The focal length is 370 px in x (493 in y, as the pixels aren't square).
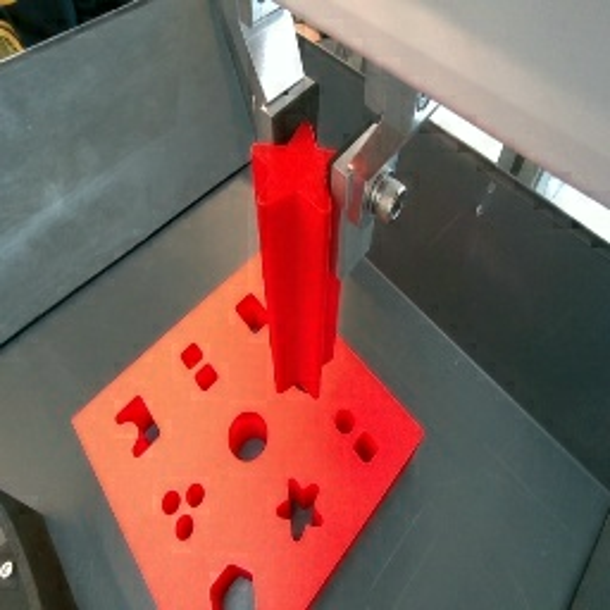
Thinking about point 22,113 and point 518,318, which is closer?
point 518,318

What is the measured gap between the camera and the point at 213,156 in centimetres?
54.5

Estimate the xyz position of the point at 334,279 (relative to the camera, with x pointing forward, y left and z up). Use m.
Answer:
(0.144, -0.014, 0.007)

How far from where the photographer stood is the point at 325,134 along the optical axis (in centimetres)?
44.0

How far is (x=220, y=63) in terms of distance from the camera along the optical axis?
524mm

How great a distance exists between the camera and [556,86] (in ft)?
0.189

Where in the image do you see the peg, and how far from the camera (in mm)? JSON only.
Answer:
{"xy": [299, 263], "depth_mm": 137}

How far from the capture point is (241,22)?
11.3 cm

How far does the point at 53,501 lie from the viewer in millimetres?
353

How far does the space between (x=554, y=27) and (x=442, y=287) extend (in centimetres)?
37.5

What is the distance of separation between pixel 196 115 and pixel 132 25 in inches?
4.29

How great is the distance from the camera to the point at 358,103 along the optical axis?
1.247 feet

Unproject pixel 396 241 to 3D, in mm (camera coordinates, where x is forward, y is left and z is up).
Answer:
(431, -114, 55)

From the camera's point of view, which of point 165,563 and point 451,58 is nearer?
point 451,58

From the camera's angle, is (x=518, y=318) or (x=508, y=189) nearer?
(x=508, y=189)

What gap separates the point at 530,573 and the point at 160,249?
1.600ft

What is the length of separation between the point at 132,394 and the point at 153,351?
0.123ft

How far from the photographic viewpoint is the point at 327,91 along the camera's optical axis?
407 mm
